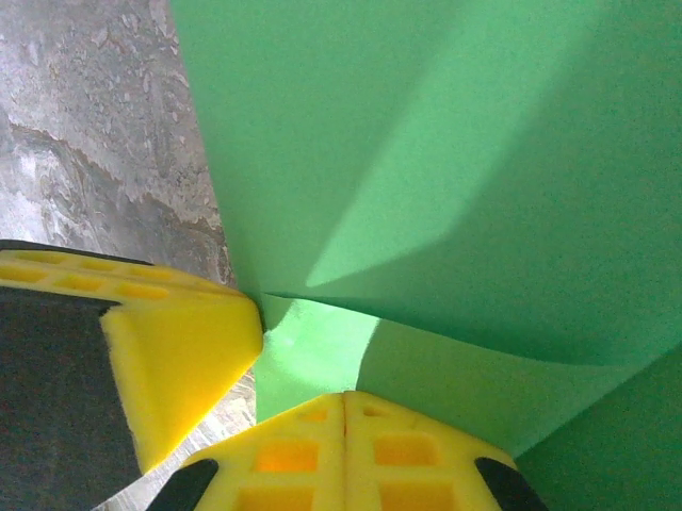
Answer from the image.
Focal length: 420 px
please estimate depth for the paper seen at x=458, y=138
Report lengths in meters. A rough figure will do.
It's about 0.06 meters away.
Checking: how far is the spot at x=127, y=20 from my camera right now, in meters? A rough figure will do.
0.12 meters.
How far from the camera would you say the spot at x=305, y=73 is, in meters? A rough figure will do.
Its depth is about 0.08 meters.
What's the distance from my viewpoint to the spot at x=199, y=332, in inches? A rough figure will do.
4 inches, roughly.
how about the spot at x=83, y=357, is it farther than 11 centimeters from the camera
no
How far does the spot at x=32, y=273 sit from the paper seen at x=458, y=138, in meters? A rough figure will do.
About 0.09 meters.
